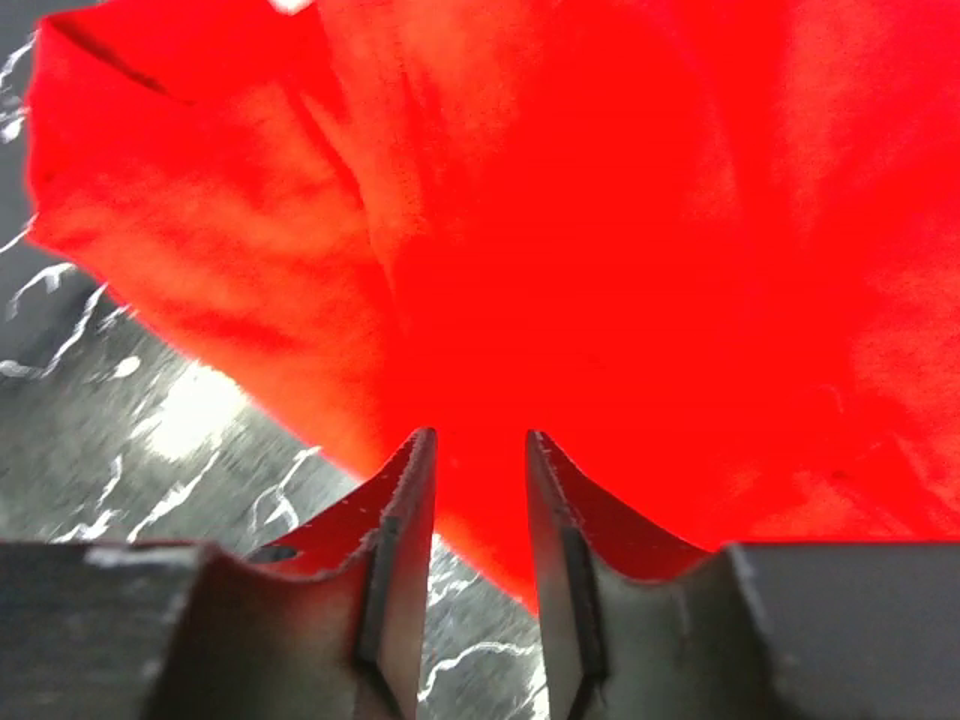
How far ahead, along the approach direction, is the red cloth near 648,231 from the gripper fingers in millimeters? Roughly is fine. 61 millimeters
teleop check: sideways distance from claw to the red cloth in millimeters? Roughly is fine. 50 millimeters to the right
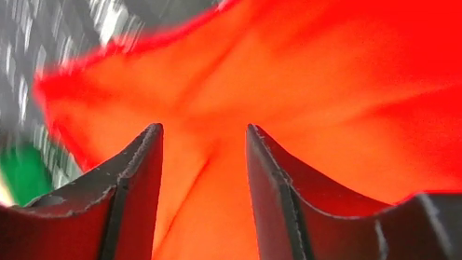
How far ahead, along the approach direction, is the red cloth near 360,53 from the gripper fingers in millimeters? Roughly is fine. 74 millimeters
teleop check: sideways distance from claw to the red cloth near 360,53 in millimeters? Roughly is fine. 94 millimeters to the right
